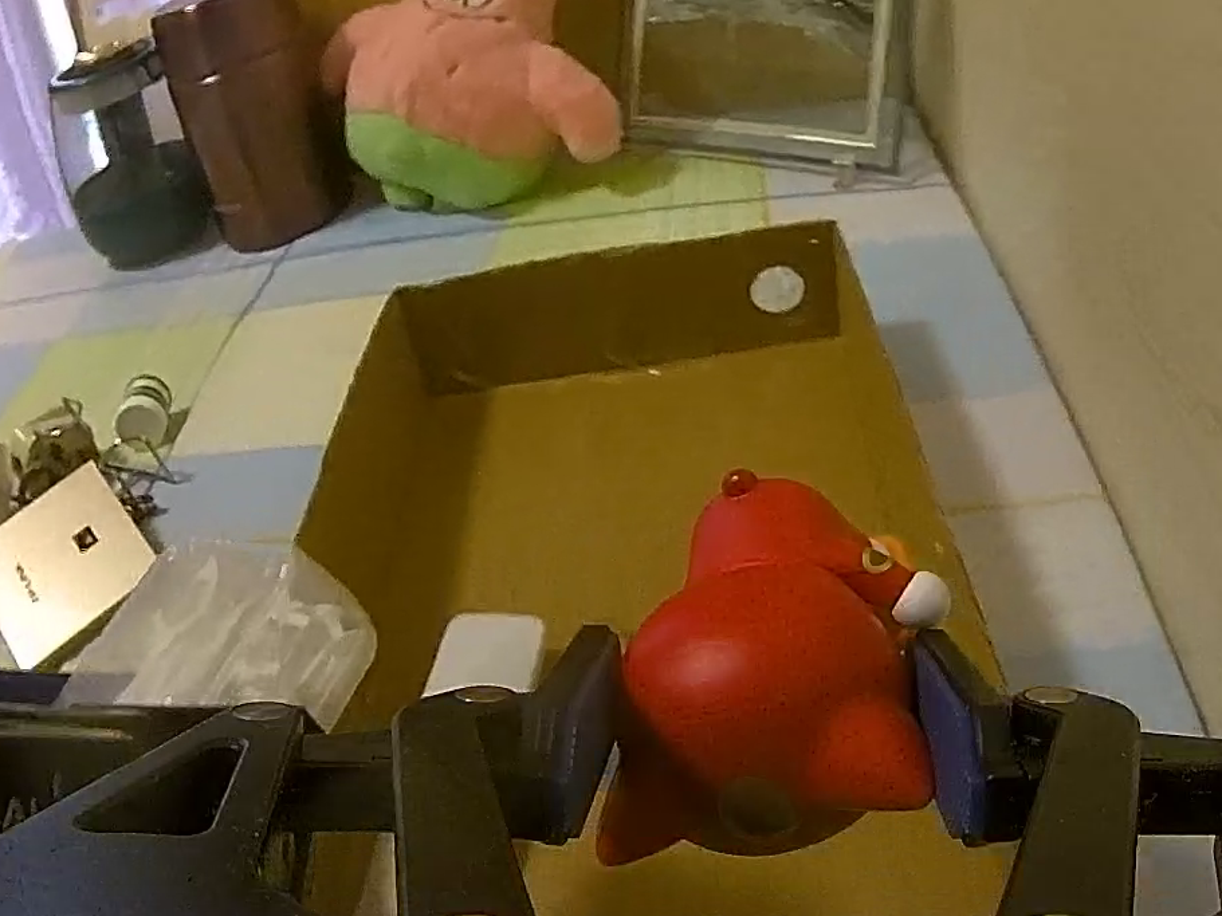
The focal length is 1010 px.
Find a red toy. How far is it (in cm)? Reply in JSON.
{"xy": [769, 702], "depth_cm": 11.6}
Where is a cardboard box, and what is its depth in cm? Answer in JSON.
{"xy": [538, 429], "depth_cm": 45.5}
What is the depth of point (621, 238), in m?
0.60
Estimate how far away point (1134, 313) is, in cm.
35.1
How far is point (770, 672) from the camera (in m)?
0.12
